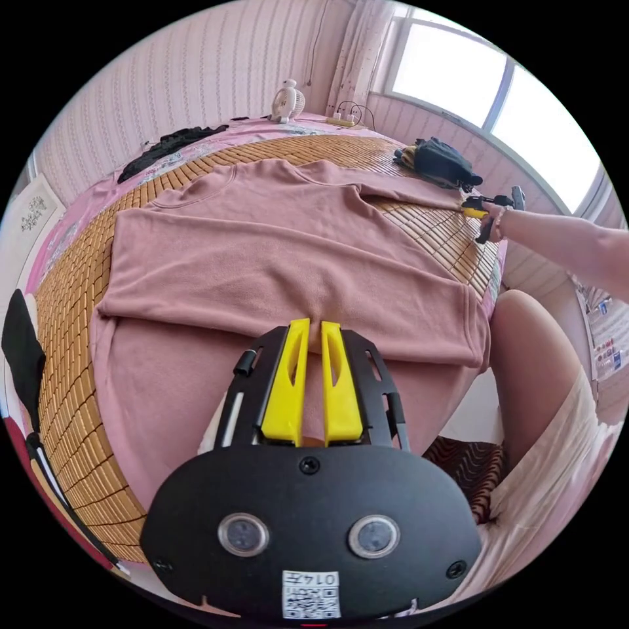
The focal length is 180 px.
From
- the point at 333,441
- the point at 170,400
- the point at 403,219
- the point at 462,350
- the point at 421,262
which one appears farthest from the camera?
the point at 403,219

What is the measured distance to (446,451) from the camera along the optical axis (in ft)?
0.986

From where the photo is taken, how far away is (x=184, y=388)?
16.1cm

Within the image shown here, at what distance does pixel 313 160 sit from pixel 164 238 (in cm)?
50.2

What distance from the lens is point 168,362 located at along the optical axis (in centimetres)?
16.8

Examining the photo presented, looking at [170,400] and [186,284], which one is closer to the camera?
[170,400]

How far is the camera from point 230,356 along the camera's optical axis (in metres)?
0.184

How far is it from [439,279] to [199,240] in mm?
385

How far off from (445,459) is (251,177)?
799 mm

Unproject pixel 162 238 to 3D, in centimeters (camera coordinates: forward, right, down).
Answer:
(23.7, -26.8, -14.5)

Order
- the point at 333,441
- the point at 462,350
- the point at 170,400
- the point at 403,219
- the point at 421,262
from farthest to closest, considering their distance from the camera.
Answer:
the point at 403,219
the point at 421,262
the point at 462,350
the point at 170,400
the point at 333,441

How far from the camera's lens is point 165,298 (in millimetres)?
193

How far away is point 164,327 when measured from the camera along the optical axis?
0.183 m

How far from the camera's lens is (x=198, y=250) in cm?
23.4

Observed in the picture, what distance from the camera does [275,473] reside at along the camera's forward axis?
0.141 feet

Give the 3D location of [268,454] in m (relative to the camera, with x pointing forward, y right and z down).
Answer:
(0.048, -0.015, 0.042)

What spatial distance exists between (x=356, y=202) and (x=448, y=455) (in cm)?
59.0

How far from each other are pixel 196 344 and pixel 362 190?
428 millimetres

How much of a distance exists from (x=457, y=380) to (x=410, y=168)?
2.661 feet

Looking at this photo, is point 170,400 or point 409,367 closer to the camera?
point 170,400

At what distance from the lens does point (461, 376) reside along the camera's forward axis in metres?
0.214

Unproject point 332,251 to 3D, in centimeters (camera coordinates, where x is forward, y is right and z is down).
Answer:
(25.0, 2.4, -9.9)
